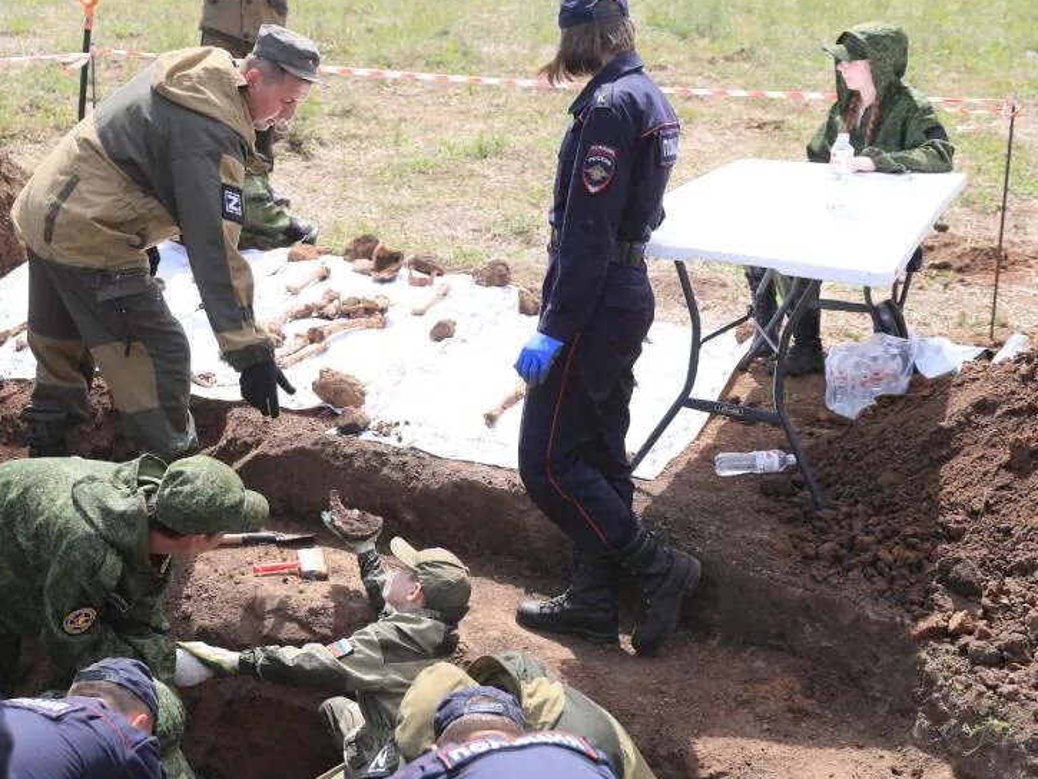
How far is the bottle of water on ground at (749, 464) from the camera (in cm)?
558.6
